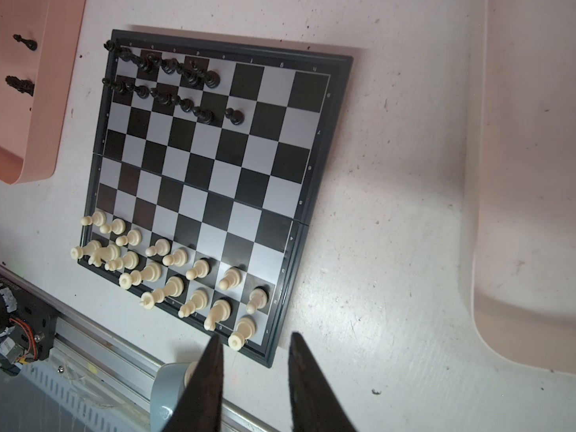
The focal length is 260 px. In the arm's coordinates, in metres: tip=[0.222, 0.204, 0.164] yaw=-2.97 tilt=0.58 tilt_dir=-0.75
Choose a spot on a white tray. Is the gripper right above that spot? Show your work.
White tray: at (563, 167)
Spot straight below the gripper: (313, 255)
Offset right in the image ~ 0.161 m
Offset up in the image ~ 0.068 m
Image right, in the arm's axes = (cos(yaw), sin(yaw)) = (cos(-2.97), sin(-2.97)) = (-0.985, -0.171)
Image up, in the arm's axes = (-sin(yaw), cos(yaw)) = (0.171, -0.985)
Move = offset right * image right + offset up * image up = 0.161 * (-0.985, -0.171) + 0.068 * (0.171, -0.985) = (-0.147, -0.095) m
New position = tip + move = (0.222, 0.204) + (-0.147, -0.095) = (0.075, 0.109) m
Length of the move = sqrt((-0.147)**2 + (-0.095)**2) = 0.175 m
Lined up (within 0.02 m)? 0.175 >= 0.02, so no
